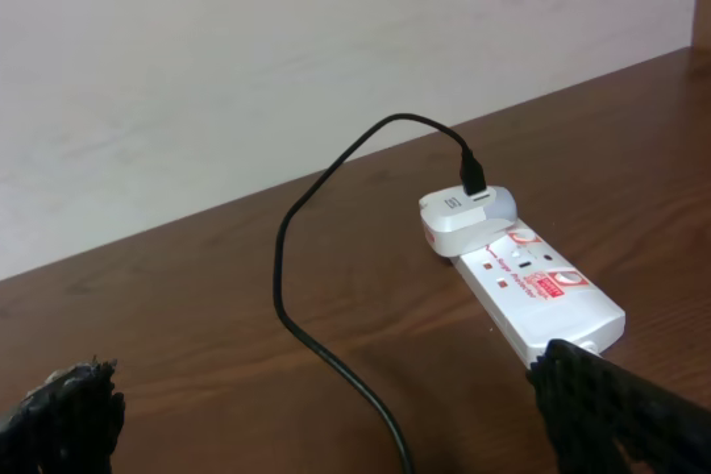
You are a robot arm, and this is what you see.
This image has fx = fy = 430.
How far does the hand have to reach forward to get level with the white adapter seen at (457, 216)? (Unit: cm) around 22.9 cm
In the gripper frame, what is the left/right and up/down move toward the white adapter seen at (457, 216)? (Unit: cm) right by 11.0 cm; down by 5.0 cm
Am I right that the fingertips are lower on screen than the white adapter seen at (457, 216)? yes
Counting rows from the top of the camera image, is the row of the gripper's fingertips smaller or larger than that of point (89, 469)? smaller
